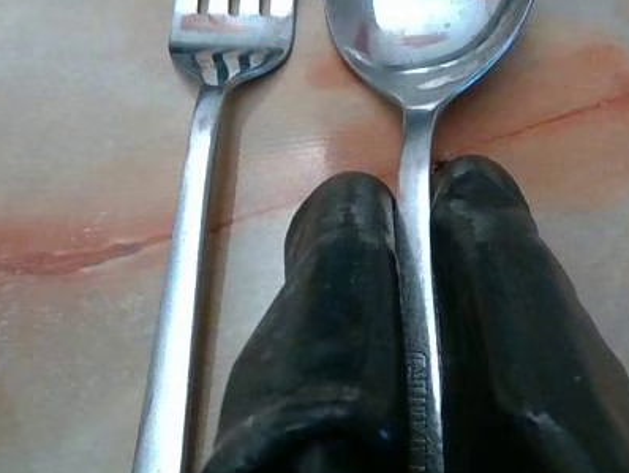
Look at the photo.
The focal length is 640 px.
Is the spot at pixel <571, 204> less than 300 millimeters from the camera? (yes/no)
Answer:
Yes.
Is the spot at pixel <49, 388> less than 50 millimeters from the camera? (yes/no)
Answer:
No.
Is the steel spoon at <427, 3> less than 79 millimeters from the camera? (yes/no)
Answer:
No.
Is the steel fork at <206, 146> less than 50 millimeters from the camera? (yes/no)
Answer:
No.
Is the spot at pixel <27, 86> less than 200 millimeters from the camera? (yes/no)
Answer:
Yes.
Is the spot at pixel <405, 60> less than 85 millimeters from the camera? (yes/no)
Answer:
No.
